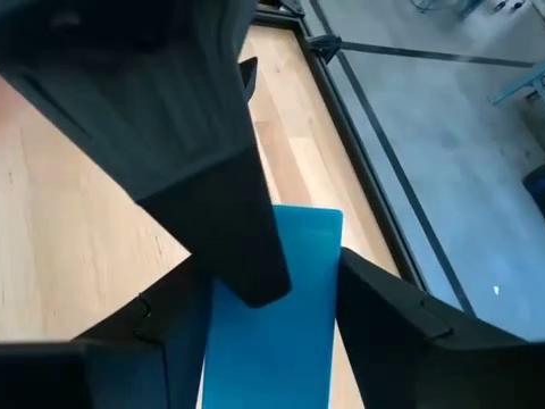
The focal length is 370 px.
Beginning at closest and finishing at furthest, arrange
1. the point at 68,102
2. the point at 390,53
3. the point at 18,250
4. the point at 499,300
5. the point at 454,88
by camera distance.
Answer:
the point at 68,102
the point at 18,250
the point at 499,300
the point at 390,53
the point at 454,88

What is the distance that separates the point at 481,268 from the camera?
80.26 inches

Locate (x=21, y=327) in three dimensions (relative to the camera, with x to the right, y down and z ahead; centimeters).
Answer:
(-21.1, 10.4, 29.1)

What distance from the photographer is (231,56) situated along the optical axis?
68 millimetres

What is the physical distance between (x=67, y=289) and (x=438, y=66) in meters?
3.021

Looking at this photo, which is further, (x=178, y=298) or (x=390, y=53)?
(x=390, y=53)

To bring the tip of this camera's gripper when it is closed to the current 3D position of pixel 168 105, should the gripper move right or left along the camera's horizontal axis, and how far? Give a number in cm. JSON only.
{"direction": "left", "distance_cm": 2.1}

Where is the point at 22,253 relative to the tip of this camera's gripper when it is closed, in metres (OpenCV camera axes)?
(-0.227, 0.026, 0.203)

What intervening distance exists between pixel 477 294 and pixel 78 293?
203.6 cm

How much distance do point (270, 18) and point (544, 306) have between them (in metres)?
2.323

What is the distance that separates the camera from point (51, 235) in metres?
0.331

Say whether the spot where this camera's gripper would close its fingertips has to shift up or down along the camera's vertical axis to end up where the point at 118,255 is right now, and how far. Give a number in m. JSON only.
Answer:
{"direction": "down", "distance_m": 0.032}

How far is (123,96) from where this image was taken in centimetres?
6.6

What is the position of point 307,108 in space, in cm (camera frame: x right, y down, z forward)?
(5.2, -14.9, 57.9)

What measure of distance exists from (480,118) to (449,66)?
1.516ft

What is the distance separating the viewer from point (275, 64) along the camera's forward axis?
0.589 meters

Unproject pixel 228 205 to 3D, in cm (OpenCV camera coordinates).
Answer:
(-1.0, 0.0, 8.0)

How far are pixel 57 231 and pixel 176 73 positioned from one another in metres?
0.332

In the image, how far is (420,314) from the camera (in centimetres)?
6.9

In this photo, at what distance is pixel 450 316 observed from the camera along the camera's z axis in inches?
2.69

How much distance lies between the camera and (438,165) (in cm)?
225.5

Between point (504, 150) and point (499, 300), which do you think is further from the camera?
point (504, 150)

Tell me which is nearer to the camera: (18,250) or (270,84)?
(18,250)

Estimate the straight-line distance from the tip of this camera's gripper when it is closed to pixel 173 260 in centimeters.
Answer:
29.1

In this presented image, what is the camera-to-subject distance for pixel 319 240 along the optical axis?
9.9 cm

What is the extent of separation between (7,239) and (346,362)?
0.373 metres

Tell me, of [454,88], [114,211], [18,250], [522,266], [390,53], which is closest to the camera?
[18,250]
